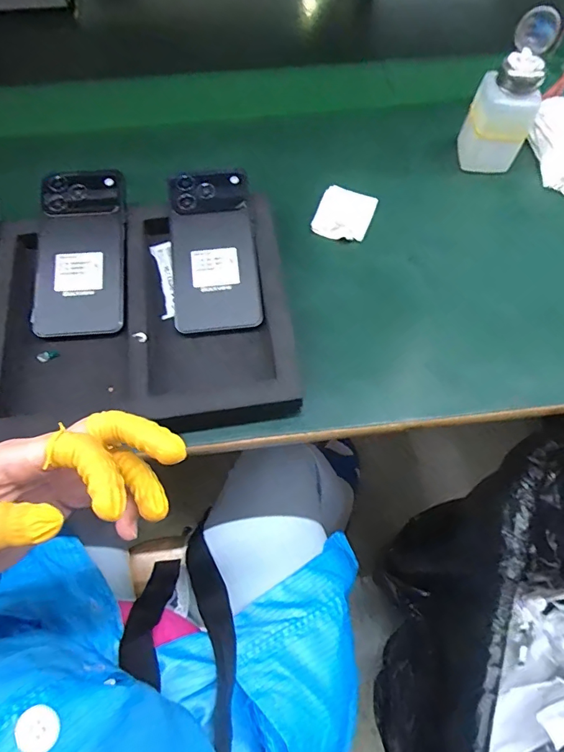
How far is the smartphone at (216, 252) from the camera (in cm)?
41.8
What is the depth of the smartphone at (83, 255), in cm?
41.7
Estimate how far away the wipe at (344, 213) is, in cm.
46.5
